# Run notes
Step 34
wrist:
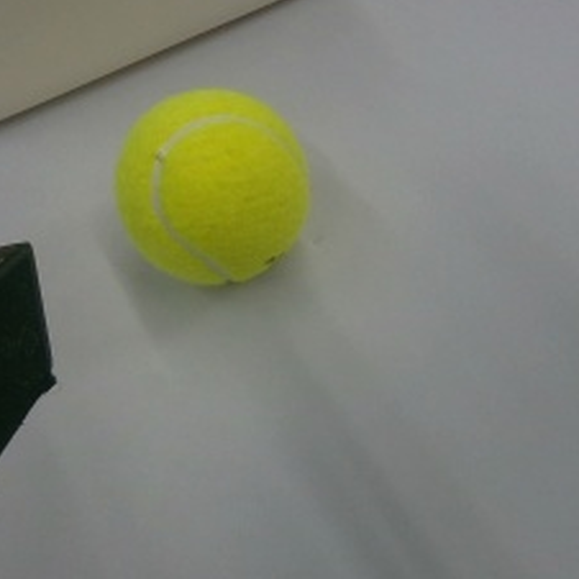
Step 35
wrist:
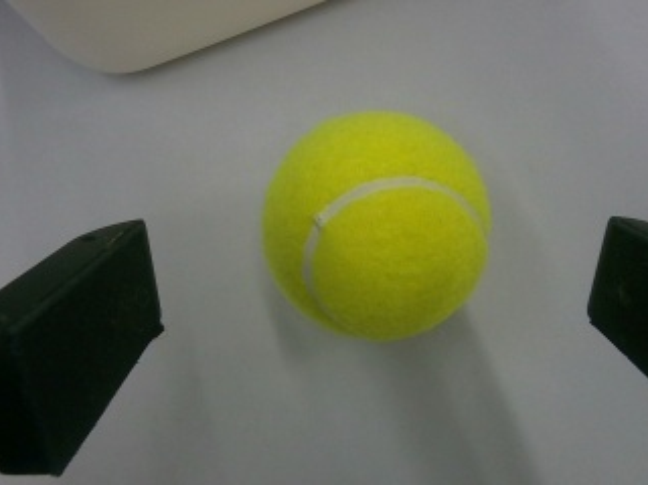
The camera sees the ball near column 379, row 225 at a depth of 10.3 cm.
